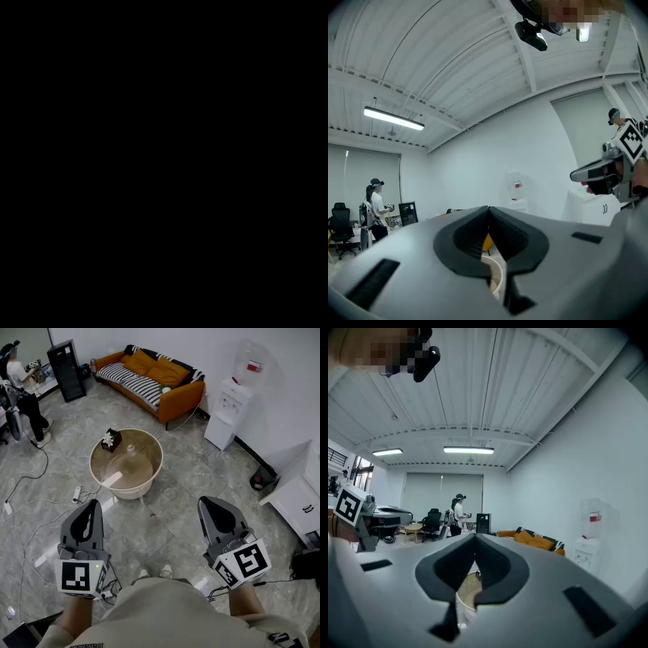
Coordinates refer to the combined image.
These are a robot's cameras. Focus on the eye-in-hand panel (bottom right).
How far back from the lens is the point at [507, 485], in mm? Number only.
4140
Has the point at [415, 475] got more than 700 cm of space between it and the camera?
no
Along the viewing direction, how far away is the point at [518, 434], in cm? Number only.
211.1
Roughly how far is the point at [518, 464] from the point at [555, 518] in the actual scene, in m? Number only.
2.268
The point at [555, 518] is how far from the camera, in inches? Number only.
65.2
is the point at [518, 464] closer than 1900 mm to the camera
no
